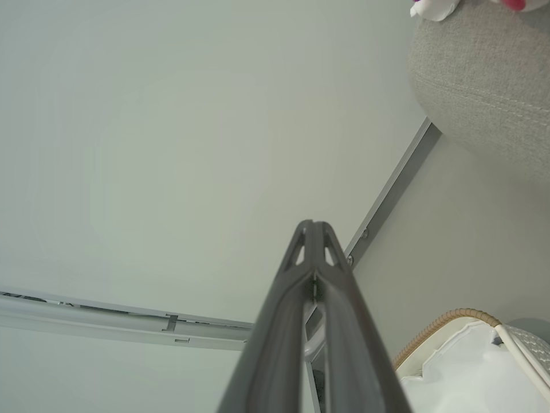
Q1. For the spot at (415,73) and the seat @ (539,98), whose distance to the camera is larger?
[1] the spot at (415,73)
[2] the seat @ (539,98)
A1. [1]

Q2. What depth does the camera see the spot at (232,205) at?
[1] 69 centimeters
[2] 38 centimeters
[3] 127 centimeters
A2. [1]

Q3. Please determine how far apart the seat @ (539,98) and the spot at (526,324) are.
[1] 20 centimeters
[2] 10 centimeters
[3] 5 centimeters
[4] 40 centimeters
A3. [4]

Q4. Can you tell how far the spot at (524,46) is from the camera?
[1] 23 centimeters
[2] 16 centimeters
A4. [2]

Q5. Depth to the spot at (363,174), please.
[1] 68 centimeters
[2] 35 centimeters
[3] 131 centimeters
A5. [1]

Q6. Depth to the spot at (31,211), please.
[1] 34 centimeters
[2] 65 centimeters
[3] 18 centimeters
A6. [2]

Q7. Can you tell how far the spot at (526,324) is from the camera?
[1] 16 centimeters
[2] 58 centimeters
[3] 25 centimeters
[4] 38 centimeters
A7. [4]

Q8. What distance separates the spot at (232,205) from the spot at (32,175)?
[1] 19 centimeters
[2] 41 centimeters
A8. [2]

